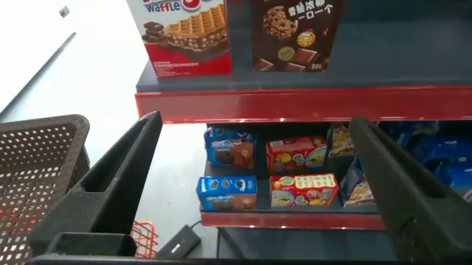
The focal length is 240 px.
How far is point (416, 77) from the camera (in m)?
0.263
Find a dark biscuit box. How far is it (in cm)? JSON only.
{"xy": [293, 24], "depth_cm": 22.9}
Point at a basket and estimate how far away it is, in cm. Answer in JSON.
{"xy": [43, 154], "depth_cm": 35.4}
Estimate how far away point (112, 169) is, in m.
0.090
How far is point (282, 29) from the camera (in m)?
0.234
